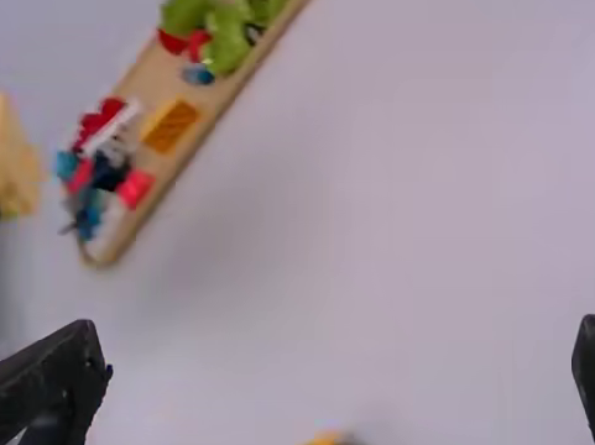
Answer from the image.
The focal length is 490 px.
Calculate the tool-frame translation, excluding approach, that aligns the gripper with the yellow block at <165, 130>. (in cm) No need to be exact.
17 cm left, 10 cm down
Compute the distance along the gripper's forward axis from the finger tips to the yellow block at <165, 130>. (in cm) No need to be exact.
38 cm
